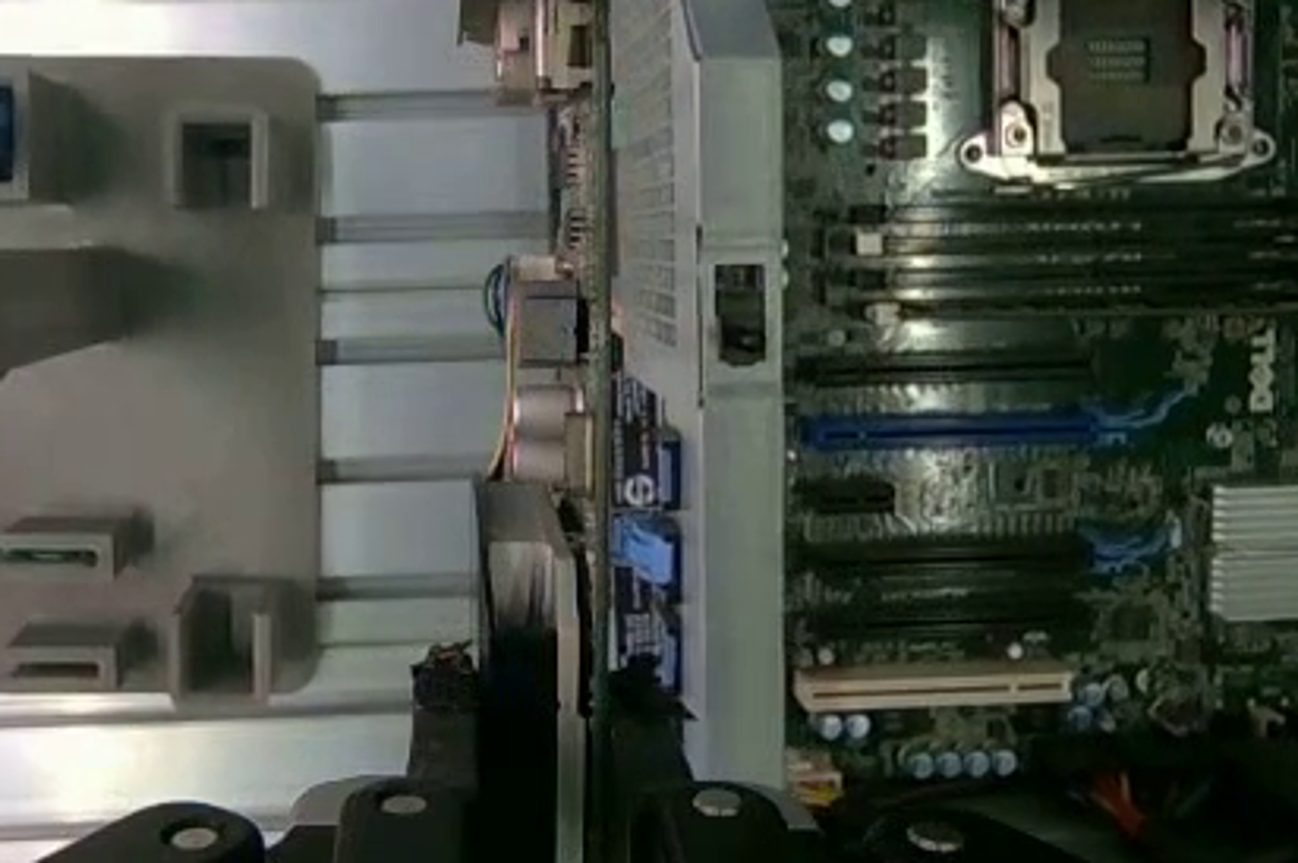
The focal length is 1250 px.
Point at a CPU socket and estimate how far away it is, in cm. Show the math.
Position in the image: (1119, 33)
Opposite edges: (993, 61), (1252, 61)
Apparent size = 1252 - 993 = 259 px
Real size ~ 8.3 cm
Distance from the camera = focal length * real size / apparent size = 1250 * 8.3 / 259 = 40.1 cm
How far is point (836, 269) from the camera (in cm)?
39.0
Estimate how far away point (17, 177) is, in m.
0.360
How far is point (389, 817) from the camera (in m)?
0.105
